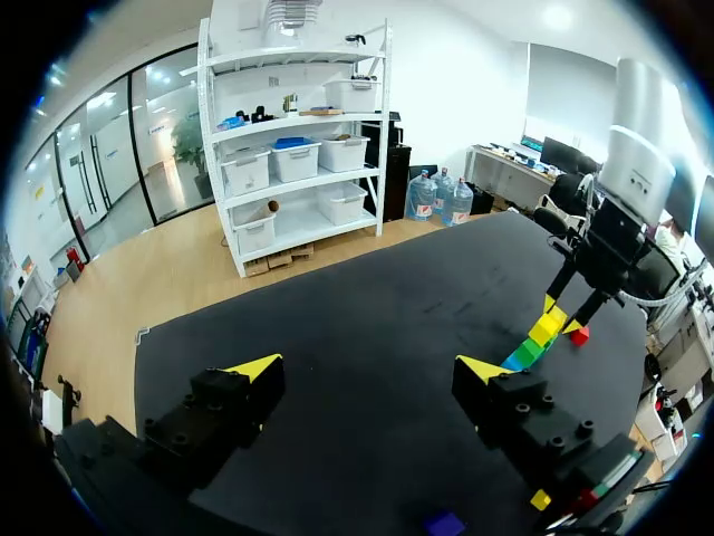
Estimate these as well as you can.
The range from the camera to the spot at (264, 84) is 44.8 in.
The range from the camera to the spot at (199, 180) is 84.9 in.
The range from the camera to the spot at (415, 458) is 7.9 in.
